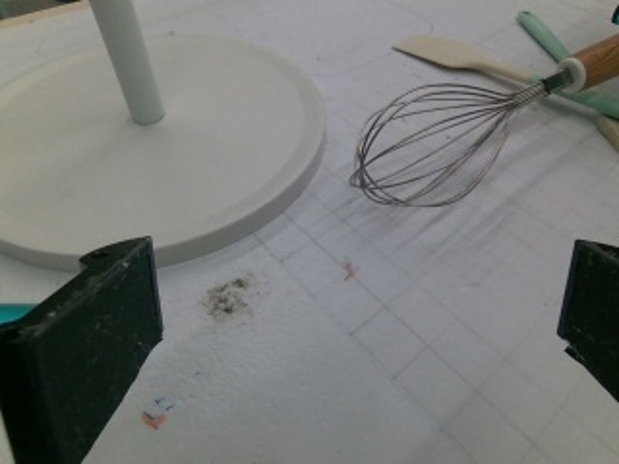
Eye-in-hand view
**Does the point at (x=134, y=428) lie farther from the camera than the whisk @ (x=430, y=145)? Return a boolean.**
false

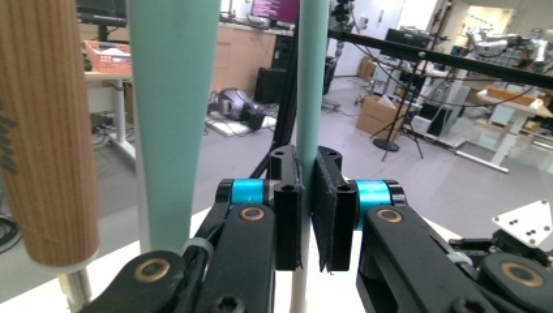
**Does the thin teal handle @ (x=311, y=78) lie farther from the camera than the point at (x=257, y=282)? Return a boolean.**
true

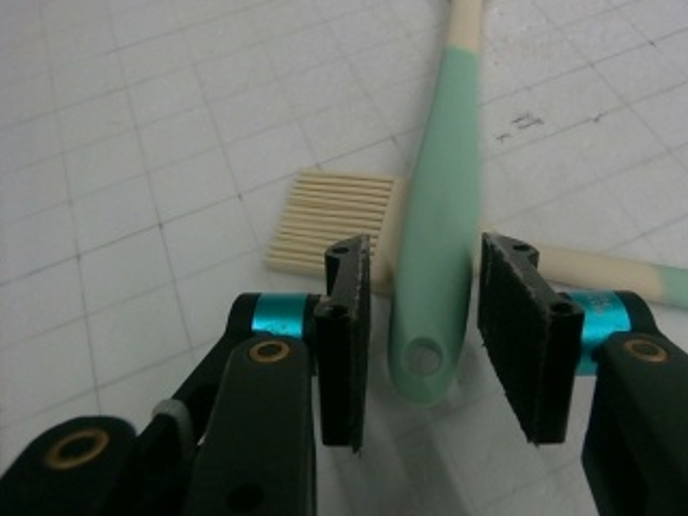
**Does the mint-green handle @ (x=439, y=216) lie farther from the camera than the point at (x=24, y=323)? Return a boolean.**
false

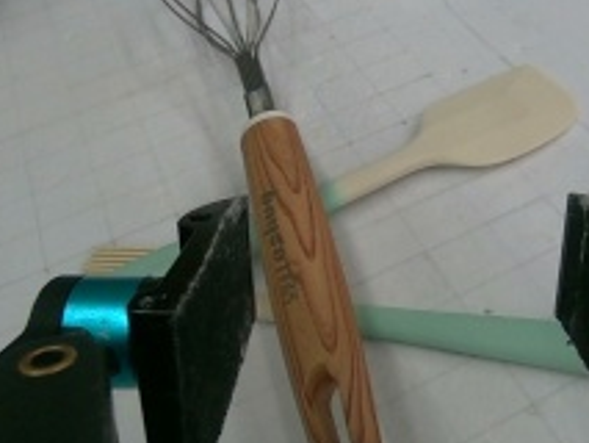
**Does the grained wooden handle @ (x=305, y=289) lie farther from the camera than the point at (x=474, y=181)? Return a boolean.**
false

